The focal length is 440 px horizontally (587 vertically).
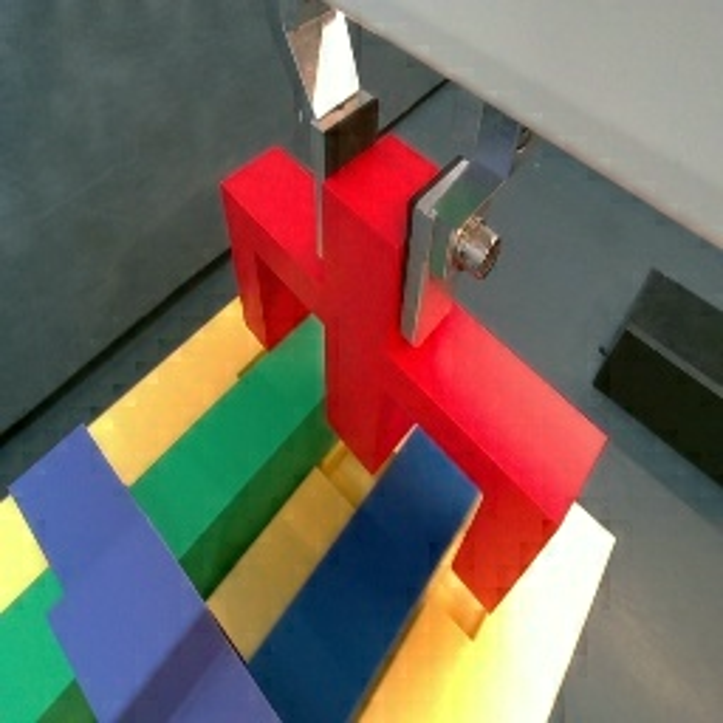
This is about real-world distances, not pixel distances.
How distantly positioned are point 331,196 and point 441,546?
0.12 m

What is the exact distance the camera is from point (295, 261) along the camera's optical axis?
16.2 centimetres

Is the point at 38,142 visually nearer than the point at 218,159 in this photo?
Yes

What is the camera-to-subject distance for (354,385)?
0.17 m

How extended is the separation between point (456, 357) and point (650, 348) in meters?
0.22

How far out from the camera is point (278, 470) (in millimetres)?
207

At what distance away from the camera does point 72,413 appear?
293 mm

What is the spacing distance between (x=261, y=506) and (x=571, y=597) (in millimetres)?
149

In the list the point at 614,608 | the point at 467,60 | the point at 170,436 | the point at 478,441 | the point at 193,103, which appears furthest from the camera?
the point at 193,103

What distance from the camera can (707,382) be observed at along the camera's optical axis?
0.28 meters

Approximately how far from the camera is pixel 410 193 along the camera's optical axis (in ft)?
0.42

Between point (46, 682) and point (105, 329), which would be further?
point (105, 329)

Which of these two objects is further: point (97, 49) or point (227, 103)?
point (227, 103)

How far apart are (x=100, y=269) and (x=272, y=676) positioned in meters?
0.25

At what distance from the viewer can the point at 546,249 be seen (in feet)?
1.33

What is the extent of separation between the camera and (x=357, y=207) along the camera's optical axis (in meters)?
0.12

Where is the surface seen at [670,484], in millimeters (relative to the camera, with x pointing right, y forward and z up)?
(216, 297, -61)

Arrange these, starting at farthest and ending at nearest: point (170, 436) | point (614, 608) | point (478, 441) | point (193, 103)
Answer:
1. point (193, 103)
2. point (614, 608)
3. point (170, 436)
4. point (478, 441)

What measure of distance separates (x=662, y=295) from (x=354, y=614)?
1.046 ft

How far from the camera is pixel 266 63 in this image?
1.257 feet

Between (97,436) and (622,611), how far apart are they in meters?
0.30

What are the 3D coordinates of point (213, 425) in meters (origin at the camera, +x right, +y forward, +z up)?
(-0.064, 0.203, -0.021)

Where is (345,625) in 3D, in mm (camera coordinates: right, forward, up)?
(-3, 165, -73)
